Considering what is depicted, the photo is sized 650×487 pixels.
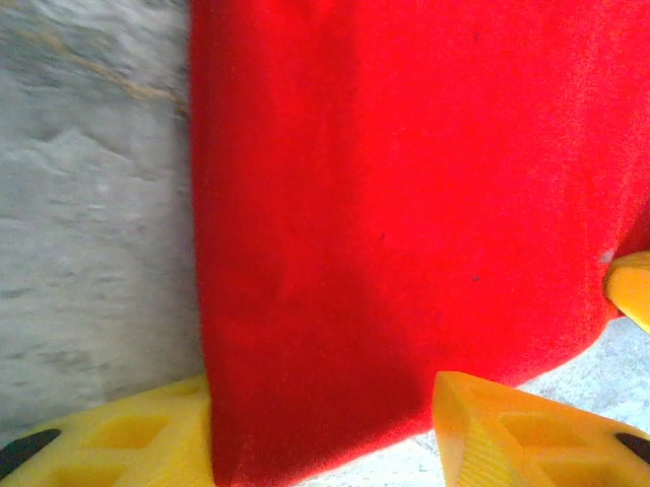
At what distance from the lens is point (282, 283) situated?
9.0cm

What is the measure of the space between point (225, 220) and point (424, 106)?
0.188 feet

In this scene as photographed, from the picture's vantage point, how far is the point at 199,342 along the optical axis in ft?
0.285

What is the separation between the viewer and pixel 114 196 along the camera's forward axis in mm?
70

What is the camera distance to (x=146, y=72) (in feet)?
0.223

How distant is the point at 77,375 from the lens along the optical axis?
0.074 m

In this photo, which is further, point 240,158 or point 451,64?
point 451,64

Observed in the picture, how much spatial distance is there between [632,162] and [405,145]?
13.6 centimetres

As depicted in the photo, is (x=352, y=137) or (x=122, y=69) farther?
(x=352, y=137)

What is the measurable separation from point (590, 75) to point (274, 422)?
0.151m

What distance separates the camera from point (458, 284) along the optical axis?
127 mm

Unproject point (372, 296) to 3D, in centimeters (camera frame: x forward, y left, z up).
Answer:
(10.7, -1.1, -1.4)

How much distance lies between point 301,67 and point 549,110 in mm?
93

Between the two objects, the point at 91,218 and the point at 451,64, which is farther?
the point at 451,64

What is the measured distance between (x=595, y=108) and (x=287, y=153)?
0.128 metres

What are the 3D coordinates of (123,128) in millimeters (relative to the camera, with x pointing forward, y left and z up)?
(68, 36, 20)

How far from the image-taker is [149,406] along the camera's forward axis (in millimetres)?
72

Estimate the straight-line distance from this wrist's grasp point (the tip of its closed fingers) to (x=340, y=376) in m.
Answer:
0.012

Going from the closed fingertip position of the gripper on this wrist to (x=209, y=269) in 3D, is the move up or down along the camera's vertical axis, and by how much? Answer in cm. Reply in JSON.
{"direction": "up", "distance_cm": 3.0}

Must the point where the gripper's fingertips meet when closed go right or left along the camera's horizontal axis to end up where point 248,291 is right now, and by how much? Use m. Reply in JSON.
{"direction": "left", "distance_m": 0.019}

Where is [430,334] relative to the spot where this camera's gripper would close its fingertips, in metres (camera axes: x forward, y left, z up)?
(0.031, -0.030, 0.007)

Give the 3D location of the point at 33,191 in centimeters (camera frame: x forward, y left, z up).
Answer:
(6.3, 4.8, 0.9)

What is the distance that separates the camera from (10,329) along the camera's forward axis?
0.066 metres

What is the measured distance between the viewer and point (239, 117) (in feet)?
0.248

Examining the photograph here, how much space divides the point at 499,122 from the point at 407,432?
97 millimetres
